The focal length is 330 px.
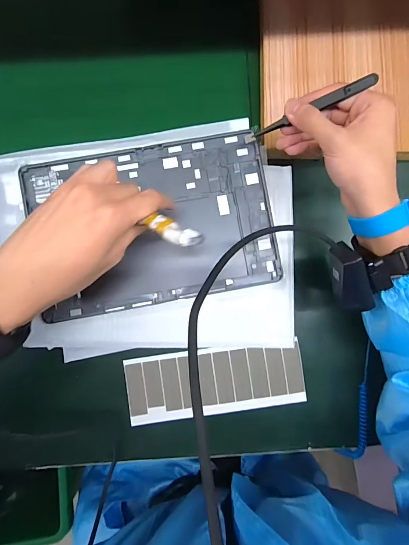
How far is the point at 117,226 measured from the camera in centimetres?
23.4

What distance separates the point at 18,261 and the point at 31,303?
0.098 ft

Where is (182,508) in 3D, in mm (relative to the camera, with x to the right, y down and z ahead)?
(-27, 287, 396)

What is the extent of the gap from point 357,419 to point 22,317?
393 mm

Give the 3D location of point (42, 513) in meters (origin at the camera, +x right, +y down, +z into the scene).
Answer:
(-0.326, 0.487, 0.658)

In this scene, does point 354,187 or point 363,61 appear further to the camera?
point 363,61

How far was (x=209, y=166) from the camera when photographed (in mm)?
355

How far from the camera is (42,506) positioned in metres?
0.67

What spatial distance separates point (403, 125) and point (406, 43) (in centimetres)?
11.1

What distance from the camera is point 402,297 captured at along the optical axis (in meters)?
0.31

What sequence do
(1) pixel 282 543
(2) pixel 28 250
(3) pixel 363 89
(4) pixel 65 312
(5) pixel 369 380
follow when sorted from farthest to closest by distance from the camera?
(5) pixel 369 380 > (4) pixel 65 312 > (3) pixel 363 89 > (1) pixel 282 543 > (2) pixel 28 250

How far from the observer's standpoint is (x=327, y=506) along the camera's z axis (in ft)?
0.97

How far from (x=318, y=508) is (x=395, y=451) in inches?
4.70

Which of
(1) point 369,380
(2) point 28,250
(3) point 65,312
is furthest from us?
(1) point 369,380

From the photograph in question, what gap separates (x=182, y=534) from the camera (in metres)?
0.34

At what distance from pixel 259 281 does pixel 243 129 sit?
0.548 ft

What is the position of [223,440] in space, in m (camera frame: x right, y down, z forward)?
(0.025, 0.223, 0.434)

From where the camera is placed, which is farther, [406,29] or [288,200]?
[406,29]

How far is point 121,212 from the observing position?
0.23 m

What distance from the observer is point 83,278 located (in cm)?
23.9

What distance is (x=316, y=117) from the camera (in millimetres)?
281
